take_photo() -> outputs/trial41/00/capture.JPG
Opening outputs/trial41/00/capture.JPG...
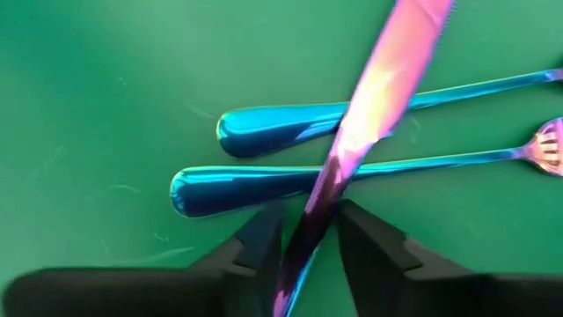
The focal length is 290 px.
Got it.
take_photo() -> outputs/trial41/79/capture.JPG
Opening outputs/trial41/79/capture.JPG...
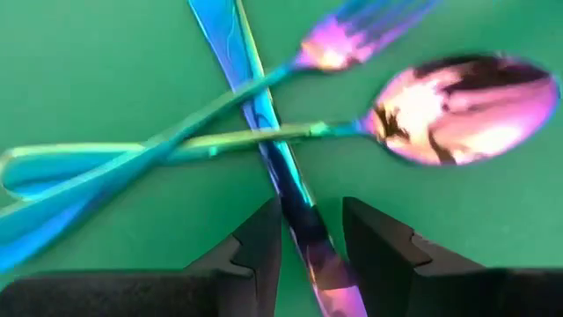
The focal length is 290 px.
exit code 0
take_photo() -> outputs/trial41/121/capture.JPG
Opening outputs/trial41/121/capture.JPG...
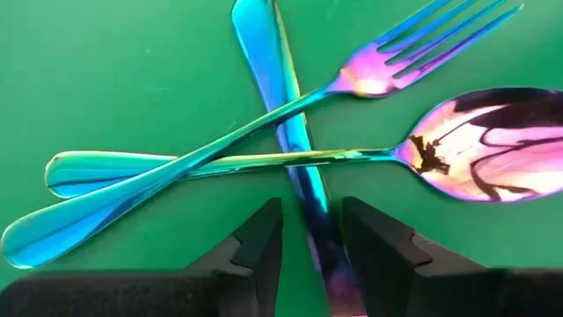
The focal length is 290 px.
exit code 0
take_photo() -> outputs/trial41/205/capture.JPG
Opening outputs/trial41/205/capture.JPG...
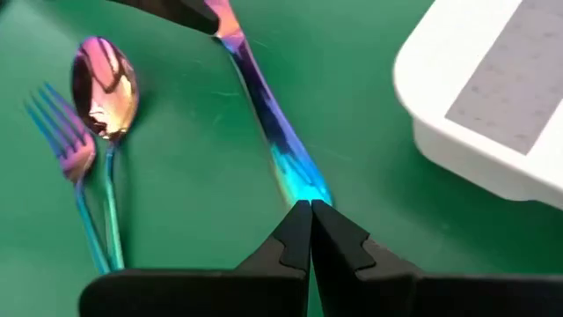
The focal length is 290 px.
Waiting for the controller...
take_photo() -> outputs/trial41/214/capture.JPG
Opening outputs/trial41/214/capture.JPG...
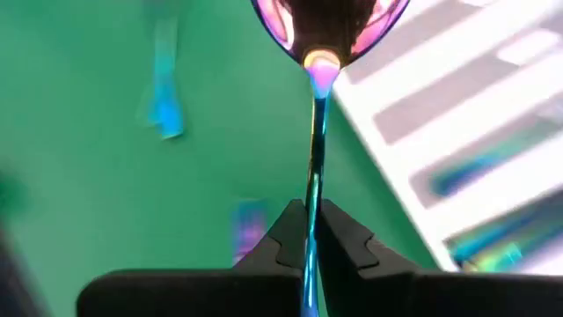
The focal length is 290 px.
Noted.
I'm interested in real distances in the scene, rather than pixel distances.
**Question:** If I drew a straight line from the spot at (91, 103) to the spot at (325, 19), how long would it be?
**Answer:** 25.8 centimeters

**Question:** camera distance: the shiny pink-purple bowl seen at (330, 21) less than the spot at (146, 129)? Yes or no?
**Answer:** yes

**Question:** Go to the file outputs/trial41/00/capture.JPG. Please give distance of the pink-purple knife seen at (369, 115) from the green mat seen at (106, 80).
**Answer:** 8.5 centimeters

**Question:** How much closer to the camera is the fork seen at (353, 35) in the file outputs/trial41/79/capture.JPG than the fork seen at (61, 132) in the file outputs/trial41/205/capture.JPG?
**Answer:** 7.1 centimeters

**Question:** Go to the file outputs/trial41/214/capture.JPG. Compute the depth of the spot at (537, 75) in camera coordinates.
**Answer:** 21.8 centimeters

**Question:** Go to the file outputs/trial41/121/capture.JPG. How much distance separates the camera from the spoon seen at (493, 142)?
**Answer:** 10.1 centimeters

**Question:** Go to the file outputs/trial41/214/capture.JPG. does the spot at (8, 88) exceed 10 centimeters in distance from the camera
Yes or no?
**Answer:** yes

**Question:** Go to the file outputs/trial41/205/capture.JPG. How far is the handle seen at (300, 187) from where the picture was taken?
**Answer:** 12.6 centimeters

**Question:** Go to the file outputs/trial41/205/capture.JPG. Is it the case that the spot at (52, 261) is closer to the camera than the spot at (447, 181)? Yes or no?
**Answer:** no

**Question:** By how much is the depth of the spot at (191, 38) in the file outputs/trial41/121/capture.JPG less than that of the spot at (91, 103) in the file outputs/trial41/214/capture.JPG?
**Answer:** 14.5 centimeters

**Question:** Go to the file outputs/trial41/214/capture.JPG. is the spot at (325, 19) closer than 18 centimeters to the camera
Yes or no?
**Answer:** yes

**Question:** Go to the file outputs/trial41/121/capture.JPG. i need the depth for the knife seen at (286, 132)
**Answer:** 10.5 centimeters

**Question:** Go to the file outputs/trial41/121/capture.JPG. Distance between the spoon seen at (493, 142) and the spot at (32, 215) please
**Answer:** 16.7 centimeters

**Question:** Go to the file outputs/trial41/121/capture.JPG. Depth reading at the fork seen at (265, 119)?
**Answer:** 10.3 centimeters

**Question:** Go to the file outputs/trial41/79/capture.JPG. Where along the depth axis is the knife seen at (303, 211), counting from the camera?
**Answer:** 10.4 centimeters

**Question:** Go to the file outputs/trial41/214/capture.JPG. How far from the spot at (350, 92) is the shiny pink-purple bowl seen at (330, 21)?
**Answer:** 16.0 centimeters

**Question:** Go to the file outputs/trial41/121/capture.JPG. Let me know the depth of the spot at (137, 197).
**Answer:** 10.2 centimeters

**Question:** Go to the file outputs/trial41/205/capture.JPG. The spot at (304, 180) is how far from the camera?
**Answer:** 12.6 centimeters

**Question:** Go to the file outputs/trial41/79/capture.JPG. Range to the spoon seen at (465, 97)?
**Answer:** 10.1 centimeters

